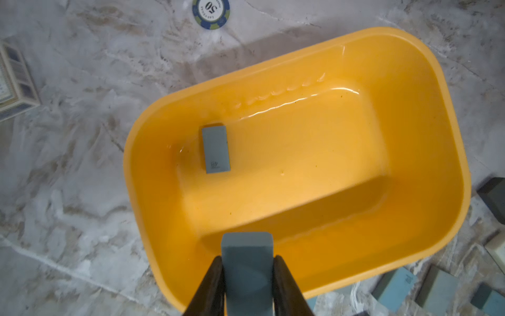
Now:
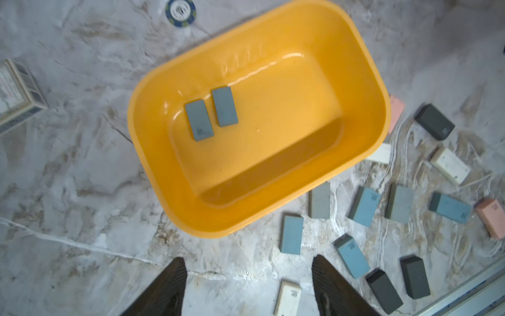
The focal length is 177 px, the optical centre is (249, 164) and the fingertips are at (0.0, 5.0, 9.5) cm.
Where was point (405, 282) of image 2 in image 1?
out of view
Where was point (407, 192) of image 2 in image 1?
[450, 280]
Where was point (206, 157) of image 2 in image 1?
[216, 195]
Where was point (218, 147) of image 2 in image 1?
[232, 186]
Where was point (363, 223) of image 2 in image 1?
[389, 307]
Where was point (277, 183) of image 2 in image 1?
[295, 243]
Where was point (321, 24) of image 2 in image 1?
[392, 62]
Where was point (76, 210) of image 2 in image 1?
[60, 228]
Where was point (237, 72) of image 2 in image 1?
[269, 100]
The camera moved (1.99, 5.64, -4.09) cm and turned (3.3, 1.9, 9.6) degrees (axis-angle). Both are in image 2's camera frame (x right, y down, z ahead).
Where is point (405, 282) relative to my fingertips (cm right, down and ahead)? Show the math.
Match in image 1: out of view, so can't triangulate
Depth by eye ≈ 23.0 cm
Right of the camera ≈ 20.4 cm
Down from the camera ≈ 14.3 cm
Offset = (right, down, depth) - fingertips = (20.4, 14.3, 23.0) - (0.0, 5.0, 9.5) = (20.4, 9.3, 13.5) cm
Would closing now pinch that exact spot? no
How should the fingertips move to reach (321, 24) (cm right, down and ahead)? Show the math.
Match in image 1: (392, 62)
Lens distortion: small
Without the rotation = (392, 62) rotated by (-3.3, -1.9, -9.6) degrees = (361, 57)
Disparity in x = 361 - 321 = 40 px
Pixels from centre = 361 - 249 = 112 px
Depth = (focal length × move right - pixels from centre × move ahead) / disparity = (177 × 1.99 - 112 × (-4.09)) / 40 = (352.23 - (-458.08)) / 40 = 810.31 / 40 = 20.3 cm
Right of the camera ≈ 8.2 cm
Down from the camera ≈ -15.0 cm
Offset = (right, down, depth) - fingertips = (8.2, -15.0, 20.3) - (0.0, 5.0, 9.5) = (8.2, -20.0, 10.8) cm
Would closing now pinch that exact spot? no
